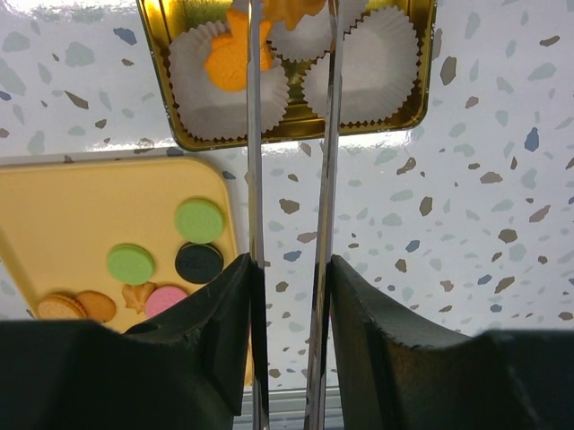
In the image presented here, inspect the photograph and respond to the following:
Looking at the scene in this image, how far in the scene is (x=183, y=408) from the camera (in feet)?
0.201

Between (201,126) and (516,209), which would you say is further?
(516,209)

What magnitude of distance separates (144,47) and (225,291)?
0.227 metres

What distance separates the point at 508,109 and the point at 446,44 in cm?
8.0

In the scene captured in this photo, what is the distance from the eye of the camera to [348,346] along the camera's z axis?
0.097m

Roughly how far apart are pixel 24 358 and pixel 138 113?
0.279 meters

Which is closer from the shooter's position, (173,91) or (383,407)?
(383,407)

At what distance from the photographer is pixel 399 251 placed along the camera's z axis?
0.356 m

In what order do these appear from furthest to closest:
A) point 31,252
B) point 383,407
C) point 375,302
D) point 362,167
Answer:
point 31,252 > point 362,167 > point 375,302 > point 383,407

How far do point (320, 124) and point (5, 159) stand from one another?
262 mm

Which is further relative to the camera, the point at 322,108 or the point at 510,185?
the point at 510,185

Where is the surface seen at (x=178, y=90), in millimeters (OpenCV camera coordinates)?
(-79, -89, 240)

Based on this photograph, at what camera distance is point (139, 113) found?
275mm

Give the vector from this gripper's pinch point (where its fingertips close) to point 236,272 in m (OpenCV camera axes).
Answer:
(-0.018, 0.000, -0.031)

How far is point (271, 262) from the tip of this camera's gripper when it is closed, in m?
0.209

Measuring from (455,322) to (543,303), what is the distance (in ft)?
0.337

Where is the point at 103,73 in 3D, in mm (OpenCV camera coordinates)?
(-141, -109, 259)

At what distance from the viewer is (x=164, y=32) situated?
0.221 m

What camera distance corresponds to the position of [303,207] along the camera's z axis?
0.325 meters

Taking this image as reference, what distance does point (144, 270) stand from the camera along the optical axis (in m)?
0.341

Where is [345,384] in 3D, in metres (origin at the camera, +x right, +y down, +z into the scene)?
(0.015, 0.049, 0.104)

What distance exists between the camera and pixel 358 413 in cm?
8.6

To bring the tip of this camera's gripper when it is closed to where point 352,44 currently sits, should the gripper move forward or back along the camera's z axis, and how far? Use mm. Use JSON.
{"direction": "forward", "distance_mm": 81}

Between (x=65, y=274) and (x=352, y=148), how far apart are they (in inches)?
12.05

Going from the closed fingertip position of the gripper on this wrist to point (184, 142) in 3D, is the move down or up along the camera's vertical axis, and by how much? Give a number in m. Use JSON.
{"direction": "up", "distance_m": 0.070}

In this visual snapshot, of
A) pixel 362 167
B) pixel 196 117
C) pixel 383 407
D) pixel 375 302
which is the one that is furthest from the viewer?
pixel 362 167

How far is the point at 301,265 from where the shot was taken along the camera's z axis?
1.181 ft
